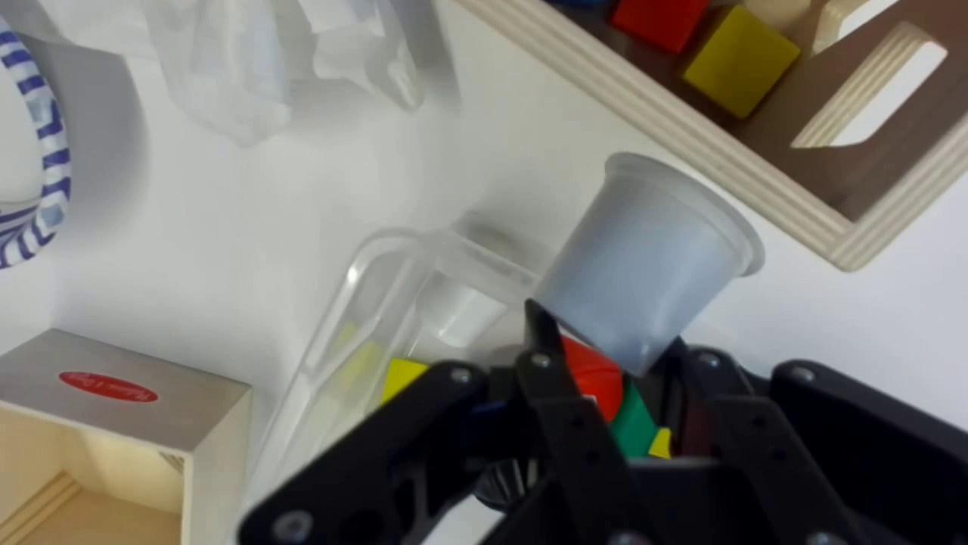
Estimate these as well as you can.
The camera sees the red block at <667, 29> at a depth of 230 mm.
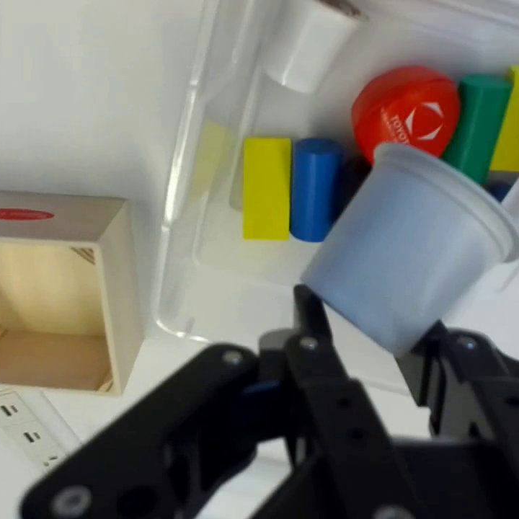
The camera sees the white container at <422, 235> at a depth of 136 mm.
